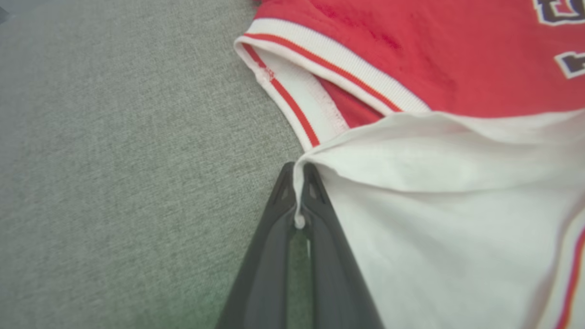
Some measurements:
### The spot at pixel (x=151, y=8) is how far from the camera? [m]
Roughly 0.140 metres from the viewpoint.

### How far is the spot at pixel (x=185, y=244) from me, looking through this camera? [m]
Approximately 0.096 metres.

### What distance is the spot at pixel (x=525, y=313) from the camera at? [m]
About 0.082 metres.

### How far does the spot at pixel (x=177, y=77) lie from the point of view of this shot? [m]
Somewhere near 0.120 metres.

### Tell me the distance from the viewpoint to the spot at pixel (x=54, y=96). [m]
Looks like 0.124 metres.

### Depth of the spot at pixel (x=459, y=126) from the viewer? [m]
It's roughly 0.094 metres from the lens.

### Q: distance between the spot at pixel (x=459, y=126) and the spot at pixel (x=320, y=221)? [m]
Estimated: 0.070 metres.

